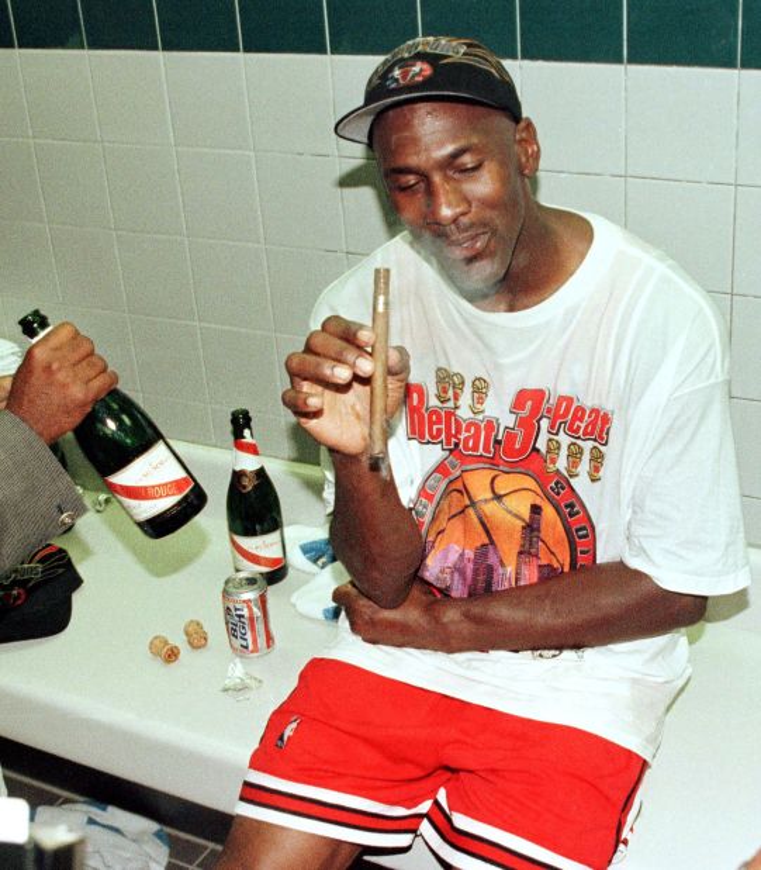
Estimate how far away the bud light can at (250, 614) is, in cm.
201.4
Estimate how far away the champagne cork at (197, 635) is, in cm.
209.6
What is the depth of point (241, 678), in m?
1.968
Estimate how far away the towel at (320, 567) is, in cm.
230.3
